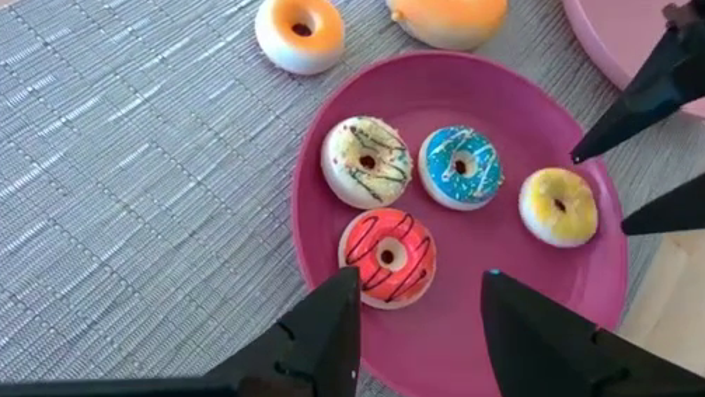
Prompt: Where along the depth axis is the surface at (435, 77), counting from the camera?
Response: approximately 269 millimeters

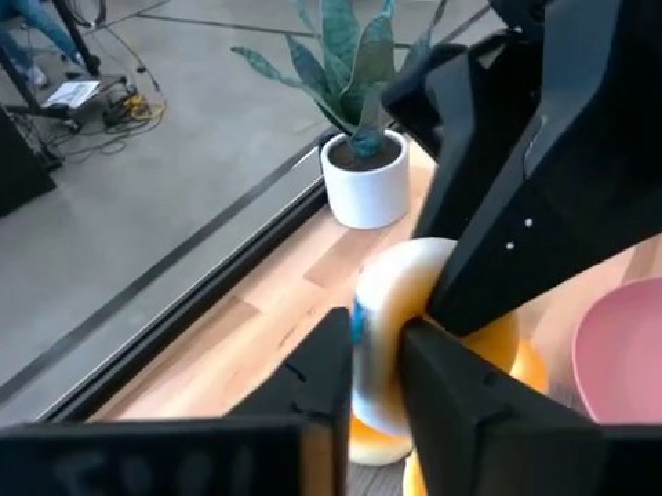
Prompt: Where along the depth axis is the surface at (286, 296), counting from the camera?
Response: approximately 445 millimeters

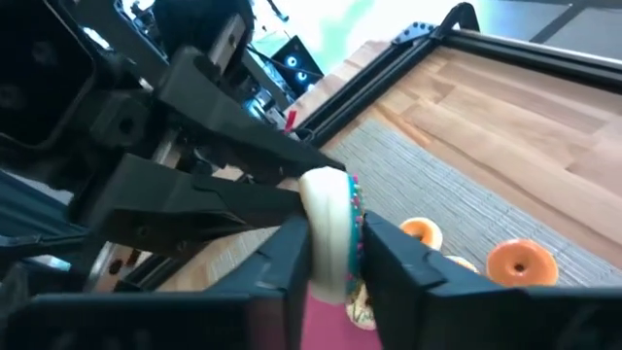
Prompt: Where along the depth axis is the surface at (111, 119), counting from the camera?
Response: approximately 126 millimeters

